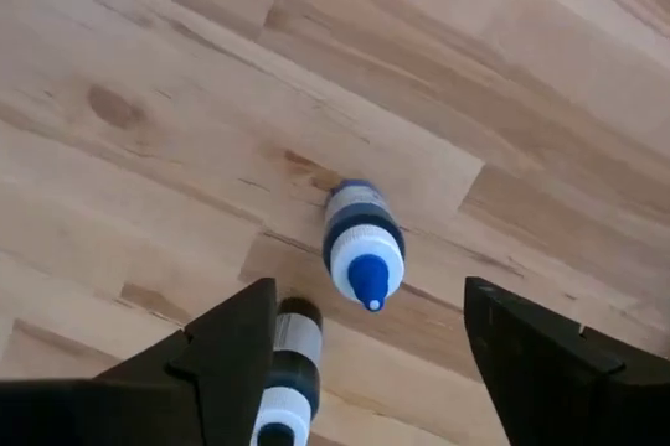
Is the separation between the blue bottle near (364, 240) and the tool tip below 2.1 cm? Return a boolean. false
